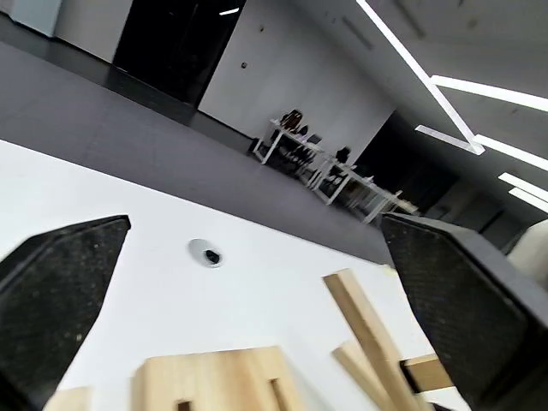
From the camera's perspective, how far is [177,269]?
317 mm

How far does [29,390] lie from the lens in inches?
2.05

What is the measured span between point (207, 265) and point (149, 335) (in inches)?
5.16

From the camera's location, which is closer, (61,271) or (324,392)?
(61,271)

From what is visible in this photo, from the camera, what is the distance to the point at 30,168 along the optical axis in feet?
1.08

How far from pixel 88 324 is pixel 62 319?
0.50 inches

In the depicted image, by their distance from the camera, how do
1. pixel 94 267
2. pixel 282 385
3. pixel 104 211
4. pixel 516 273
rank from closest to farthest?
pixel 516 273 < pixel 94 267 < pixel 282 385 < pixel 104 211

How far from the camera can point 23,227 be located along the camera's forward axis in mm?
253

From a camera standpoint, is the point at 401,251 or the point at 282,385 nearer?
the point at 401,251

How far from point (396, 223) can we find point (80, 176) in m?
0.42

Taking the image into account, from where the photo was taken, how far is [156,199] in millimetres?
432

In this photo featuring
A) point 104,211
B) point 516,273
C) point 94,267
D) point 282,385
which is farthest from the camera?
point 104,211

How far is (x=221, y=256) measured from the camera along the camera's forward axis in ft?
1.27

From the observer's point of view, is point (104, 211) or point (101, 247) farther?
point (104, 211)

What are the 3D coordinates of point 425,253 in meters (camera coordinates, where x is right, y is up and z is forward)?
(0.042, -0.010, 0.071)

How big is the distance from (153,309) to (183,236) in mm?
140

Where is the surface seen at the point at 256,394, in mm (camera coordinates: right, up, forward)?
(-11, -146, 212)

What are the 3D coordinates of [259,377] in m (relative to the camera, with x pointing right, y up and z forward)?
(-0.010, -0.142, 0.228)

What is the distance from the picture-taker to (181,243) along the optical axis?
0.37m

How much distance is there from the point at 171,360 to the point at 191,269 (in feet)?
0.45

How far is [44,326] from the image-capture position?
57 mm

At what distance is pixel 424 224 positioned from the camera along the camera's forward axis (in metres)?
0.07

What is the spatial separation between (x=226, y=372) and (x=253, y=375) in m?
0.03
